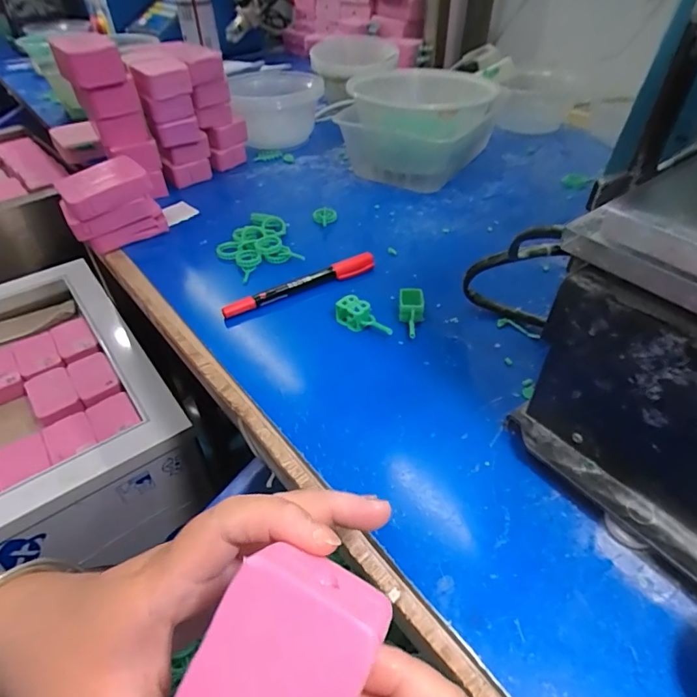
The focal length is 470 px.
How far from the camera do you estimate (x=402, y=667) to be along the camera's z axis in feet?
0.496

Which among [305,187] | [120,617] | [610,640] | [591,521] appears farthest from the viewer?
[305,187]

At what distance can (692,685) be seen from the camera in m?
0.189

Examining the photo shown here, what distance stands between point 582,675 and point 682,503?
0.090 meters

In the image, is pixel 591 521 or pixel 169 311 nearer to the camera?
pixel 591 521

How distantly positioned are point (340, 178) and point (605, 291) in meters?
0.419

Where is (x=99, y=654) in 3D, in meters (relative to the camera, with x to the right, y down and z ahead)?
(-0.085, 0.104, 0.158)

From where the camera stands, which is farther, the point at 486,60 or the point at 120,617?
the point at 486,60

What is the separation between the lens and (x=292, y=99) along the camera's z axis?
56.3cm

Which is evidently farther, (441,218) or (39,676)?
(441,218)

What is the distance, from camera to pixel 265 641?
13.4cm

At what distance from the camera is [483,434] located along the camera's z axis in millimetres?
283

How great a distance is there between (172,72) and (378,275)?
0.955ft

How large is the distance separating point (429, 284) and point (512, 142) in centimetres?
35.0

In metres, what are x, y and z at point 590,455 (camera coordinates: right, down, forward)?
(0.128, 0.056, 0.247)

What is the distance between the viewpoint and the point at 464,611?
210mm

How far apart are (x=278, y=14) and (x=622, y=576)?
132.0 cm

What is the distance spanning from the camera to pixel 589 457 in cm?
24.9

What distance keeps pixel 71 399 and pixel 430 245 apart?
1.397 feet

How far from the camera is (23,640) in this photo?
0.176 m

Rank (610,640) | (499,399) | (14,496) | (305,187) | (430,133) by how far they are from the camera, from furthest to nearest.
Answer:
(305,187)
(430,133)
(14,496)
(499,399)
(610,640)

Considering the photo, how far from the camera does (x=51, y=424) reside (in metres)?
0.504

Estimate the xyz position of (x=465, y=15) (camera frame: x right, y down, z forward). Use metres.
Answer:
(0.201, -0.572, 0.802)
